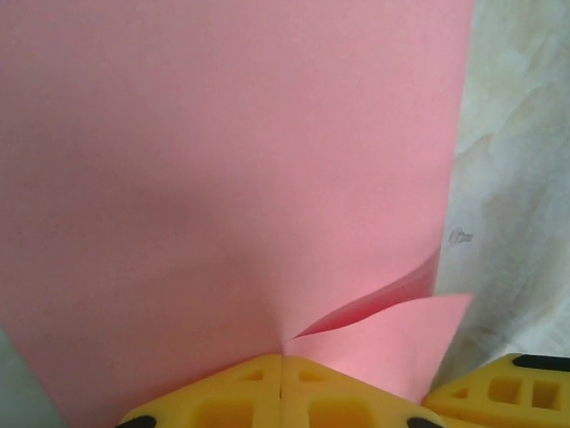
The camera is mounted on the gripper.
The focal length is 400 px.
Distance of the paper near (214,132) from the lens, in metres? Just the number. 0.062
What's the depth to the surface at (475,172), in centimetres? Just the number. 11.5
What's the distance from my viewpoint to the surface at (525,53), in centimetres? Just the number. 10.9
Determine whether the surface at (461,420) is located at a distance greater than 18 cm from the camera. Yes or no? no
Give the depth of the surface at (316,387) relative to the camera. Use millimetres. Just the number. 73
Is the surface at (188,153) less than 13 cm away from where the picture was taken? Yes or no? yes
